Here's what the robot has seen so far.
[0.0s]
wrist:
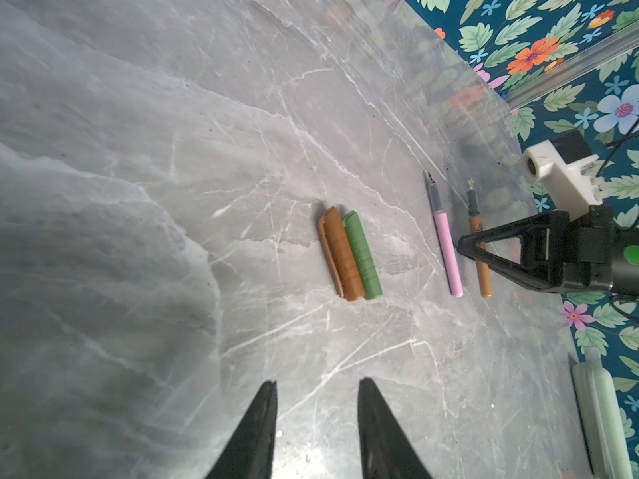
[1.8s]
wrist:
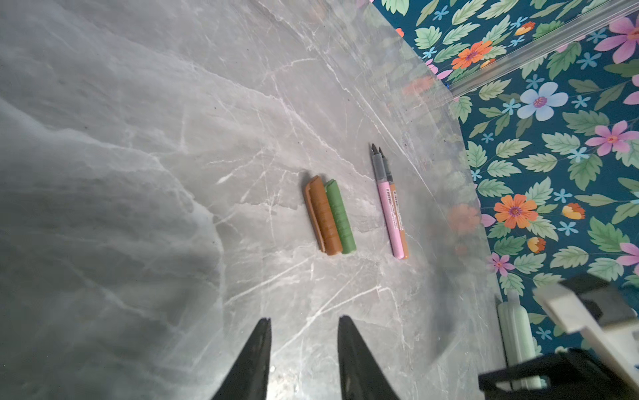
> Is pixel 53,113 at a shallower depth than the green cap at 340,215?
yes
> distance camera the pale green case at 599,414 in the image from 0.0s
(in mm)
Maybe 449 millimeters.
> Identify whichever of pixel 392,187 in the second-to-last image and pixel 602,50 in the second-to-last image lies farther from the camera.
Pixel 602,50 in the second-to-last image, by depth.
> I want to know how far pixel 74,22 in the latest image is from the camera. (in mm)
I'd say 100 millimeters.
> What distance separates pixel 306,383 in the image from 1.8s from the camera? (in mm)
Approximately 143 millimeters.
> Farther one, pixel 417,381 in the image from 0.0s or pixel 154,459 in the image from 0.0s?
Probably pixel 417,381 in the image from 0.0s.
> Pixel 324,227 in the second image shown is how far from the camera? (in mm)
Pixel 324,227 in the second image shown sits about 170 millimeters away.
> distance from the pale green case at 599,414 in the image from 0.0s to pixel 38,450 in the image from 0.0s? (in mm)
I get 704 millimeters.
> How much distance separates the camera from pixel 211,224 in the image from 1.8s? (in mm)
I'd say 123 millimeters.
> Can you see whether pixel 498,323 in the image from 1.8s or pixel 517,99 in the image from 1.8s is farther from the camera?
pixel 517,99 in the image from 1.8s
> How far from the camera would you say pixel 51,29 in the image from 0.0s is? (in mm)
The depth is 110 millimeters.
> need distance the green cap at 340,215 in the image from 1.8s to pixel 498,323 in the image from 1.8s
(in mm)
My estimate is 579 millimeters.
